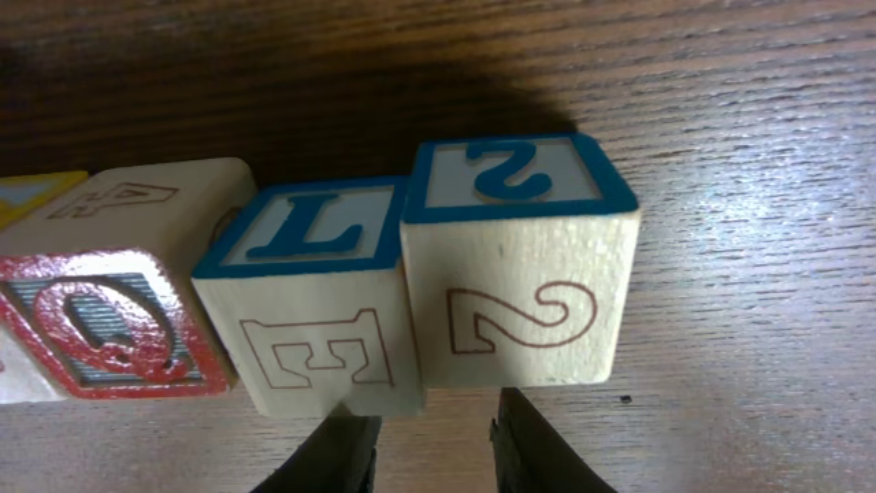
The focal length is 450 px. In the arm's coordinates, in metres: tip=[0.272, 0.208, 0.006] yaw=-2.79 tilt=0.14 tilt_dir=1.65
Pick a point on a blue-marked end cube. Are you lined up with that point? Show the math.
Blue-marked end cube: pixel (509, 177)
Spot straight below the gripper: (436, 353)
Error right in the image ≈ 0.011 m
Error up in the image ≈ 0.054 m
Image right, in the arm's axes = (cos(yaw), sin(yaw)) = (cos(-2.79), sin(-2.79)) = (-0.939, -0.344)
Image up, in the arm's axes = (-sin(yaw), cos(yaw)) = (0.344, -0.939)
Move = error right × image right + error up × image up = 0.011 × (-0.939, -0.344) + 0.054 × (0.344, -0.939) = (0.008, -0.054) m
New position = tip + move = (0.272, 0.208) + (0.008, -0.054) = (0.280, 0.154) m
Length of the move = √(0.008² + (-0.054)²) = 0.055 m
Lined up (within 0.02 m)? 0.055 ≥ 0.02, so no
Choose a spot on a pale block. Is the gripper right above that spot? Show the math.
Pale block: pixel (522, 221)
Spot straight below the gripper: (436, 353)
Error right in the image ≈ 0.011 m
Error up in the image ≈ 0.054 m
Image right, in the arm's axes = (cos(yaw), sin(yaw)) = (cos(-2.79), sin(-2.79)) = (-0.939, -0.344)
Image up, in the arm's axes = (-sin(yaw), cos(yaw)) = (0.344, -0.939)
Move = error right × image right + error up × image up = 0.011 × (-0.939, -0.344) + 0.054 × (0.344, -0.939) = (0.008, -0.054) m
New position = tip + move = (0.272, 0.208) + (0.008, -0.054) = (0.280, 0.154) m
Length of the move = √(0.008² + (-0.054)²) = 0.055 m
Lined up (within 0.02 m)? 0.055 ≥ 0.02, so no
